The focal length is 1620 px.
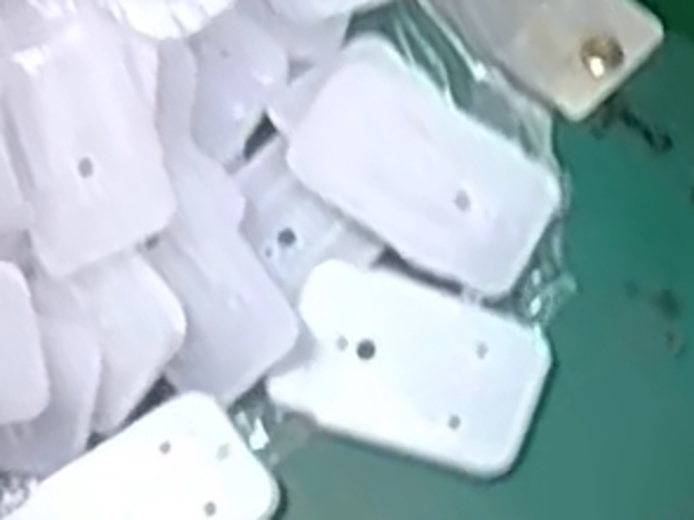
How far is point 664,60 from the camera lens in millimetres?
462

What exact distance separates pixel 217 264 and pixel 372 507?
0.244ft

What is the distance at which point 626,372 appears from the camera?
0.428 meters

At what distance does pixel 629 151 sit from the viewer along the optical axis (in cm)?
45.1

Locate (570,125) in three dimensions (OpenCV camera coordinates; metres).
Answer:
(0.063, -0.038, 0.455)

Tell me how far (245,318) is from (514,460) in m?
0.079

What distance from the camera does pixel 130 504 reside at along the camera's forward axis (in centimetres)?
42.3

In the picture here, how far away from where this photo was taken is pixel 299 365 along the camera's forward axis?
1.417 feet

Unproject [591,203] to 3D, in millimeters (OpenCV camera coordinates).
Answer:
(68, -16, 446)

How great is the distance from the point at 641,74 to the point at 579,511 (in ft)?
0.425

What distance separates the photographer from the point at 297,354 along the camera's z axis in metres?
0.431

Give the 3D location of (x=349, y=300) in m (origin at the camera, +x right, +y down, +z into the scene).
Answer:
(0.001, 0.011, 0.437)

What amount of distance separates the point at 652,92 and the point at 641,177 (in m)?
0.027

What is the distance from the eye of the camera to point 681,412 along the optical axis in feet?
1.385

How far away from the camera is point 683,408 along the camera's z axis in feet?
1.387

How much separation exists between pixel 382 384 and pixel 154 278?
0.214 ft

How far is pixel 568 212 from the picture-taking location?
0.443m

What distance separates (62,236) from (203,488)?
0.074 metres
